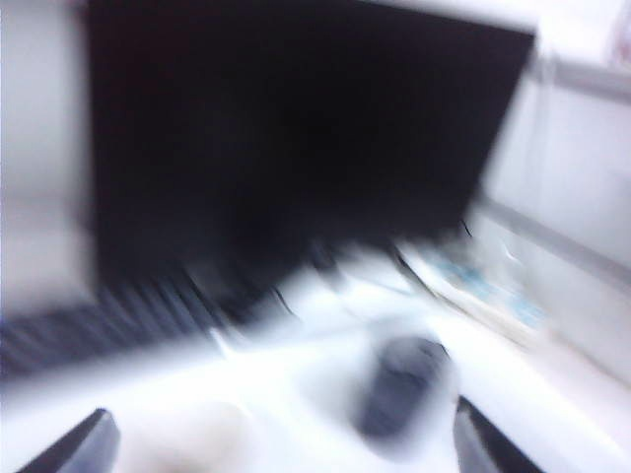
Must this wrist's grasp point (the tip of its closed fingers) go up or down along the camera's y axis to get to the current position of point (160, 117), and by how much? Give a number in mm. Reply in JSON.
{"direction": "up", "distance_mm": 142}

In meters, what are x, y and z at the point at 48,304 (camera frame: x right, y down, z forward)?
(-0.290, 0.071, 0.474)

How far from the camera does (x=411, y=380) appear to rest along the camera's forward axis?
1.331ft

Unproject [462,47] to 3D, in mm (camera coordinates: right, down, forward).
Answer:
(161, -220, 520)

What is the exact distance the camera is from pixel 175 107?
39.0 centimetres

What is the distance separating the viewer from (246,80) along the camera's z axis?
41.0 cm

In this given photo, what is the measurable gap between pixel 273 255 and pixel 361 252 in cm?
27.5

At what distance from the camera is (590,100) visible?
0.72 meters

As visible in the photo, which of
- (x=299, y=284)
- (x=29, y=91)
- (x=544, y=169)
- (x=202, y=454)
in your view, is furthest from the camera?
(x=544, y=169)

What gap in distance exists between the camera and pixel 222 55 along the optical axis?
38.8 cm

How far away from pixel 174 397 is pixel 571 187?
690 mm

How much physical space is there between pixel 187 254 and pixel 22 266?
0.25 meters

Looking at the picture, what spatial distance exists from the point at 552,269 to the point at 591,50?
1.254ft

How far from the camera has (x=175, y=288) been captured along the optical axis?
1.772 ft

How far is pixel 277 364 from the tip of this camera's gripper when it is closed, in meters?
0.42

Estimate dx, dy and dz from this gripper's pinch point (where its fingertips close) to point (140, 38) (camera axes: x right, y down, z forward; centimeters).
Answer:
(-13.4, -19.4, 25.7)

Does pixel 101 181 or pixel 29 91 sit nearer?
pixel 101 181

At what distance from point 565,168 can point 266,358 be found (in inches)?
23.45

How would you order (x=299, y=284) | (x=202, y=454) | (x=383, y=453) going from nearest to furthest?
(x=202, y=454) < (x=383, y=453) < (x=299, y=284)

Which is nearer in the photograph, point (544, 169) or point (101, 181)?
point (101, 181)

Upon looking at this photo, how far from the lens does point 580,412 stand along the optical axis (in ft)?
1.77

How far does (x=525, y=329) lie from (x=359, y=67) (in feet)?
1.68

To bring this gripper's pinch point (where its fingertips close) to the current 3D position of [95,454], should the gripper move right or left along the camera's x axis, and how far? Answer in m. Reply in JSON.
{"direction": "left", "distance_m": 0.035}

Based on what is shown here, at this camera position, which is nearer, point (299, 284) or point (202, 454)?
point (202, 454)

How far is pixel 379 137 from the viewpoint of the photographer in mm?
522

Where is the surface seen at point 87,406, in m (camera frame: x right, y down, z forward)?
(-0.213, 0.152, 0.405)

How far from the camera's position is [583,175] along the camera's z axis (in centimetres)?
74.0
